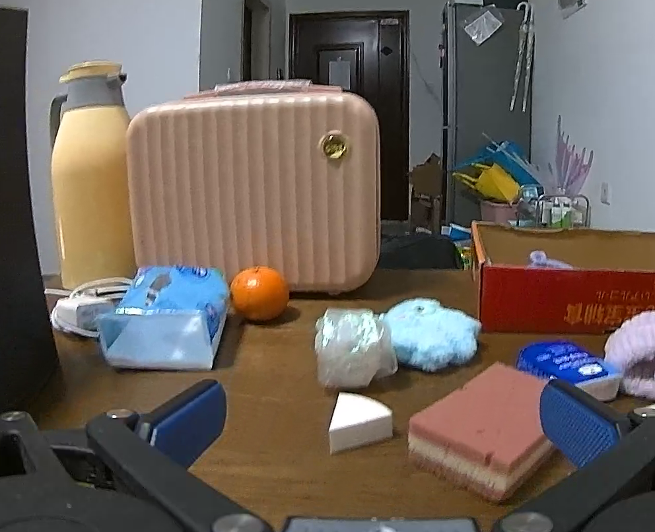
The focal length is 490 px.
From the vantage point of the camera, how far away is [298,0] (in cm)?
444.7

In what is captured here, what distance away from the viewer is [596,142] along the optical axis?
184.9 cm

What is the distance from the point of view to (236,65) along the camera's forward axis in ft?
10.63

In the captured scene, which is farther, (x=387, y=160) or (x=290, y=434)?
(x=387, y=160)

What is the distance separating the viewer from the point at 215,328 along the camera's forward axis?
1.401 ft

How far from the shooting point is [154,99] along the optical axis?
266.3 centimetres

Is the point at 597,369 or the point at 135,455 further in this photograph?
the point at 597,369

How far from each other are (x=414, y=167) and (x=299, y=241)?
13.929 ft

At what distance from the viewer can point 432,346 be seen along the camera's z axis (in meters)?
0.39

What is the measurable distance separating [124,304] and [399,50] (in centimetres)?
470.8

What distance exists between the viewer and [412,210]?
4721 mm

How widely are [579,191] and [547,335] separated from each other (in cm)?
194.1

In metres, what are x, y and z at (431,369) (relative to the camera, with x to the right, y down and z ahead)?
(0.084, 0.084, 0.390)

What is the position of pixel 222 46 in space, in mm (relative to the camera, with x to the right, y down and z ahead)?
(-707, -1402, 2921)

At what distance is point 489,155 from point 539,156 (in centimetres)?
34.2

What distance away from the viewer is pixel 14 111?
34.3 centimetres

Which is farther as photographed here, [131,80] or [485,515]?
[131,80]

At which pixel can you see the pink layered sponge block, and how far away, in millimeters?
[480,433], 257 millimeters
